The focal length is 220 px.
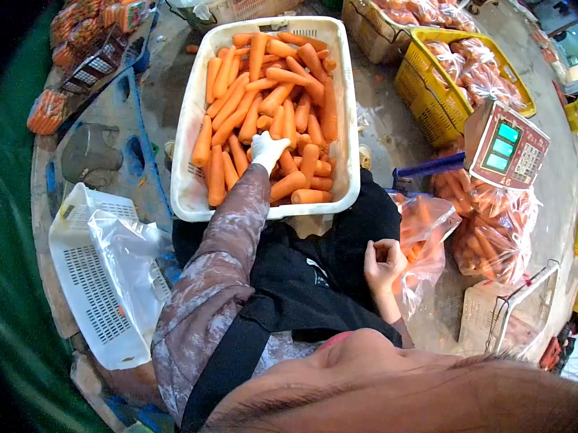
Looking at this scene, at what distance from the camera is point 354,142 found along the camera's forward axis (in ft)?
1.59

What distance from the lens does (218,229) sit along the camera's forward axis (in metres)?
0.36

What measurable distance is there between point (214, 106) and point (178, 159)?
0.24 meters

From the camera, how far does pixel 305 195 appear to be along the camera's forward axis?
58.3cm

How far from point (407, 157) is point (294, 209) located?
643 millimetres

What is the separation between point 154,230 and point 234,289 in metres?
0.60

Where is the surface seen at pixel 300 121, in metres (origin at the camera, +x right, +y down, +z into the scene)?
(0.034, -0.305, 0.666)

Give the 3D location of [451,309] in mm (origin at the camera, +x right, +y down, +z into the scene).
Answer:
(806, 469, 822)

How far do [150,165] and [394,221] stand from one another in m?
0.89

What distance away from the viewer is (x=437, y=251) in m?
0.61

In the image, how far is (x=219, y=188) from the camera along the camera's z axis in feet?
2.09

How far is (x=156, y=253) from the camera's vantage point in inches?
25.90

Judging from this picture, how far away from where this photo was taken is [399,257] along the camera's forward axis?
0.36 m

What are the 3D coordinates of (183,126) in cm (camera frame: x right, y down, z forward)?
(-29.1, -24.6, 52.2)

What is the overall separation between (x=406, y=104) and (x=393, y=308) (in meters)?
0.89

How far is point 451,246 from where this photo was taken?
30.51 inches

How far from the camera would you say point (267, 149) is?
547 millimetres

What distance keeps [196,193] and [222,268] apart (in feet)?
1.33
